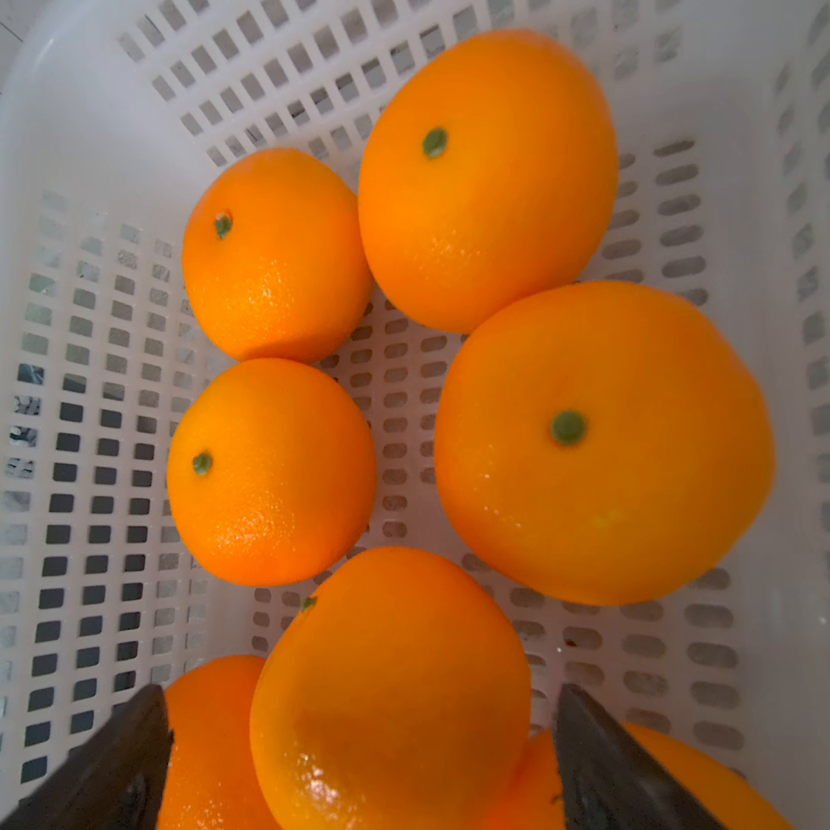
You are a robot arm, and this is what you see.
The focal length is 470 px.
> Q: lateral offset of the white basket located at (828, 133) from the end effector's fingertips. Reply in plain English.
4.1 in to the right to line up with the white basket.
> Tell me how far the end effector's fingertips are from the bare orange located at (390, 713). Reply in plain English.
Around 0.3 in to the bare orange located at (390, 713).
> Ignoring left-right and up-down, how far ahead of the fingers along the gripper's pointing direction is the white basket? Reply in plain English.
About 2.3 in.
> To aim straight at the white basket, how far up or down in the tool frame should the gripper travel? Reply in plain English.
Moving 3.9 in up aligns it.
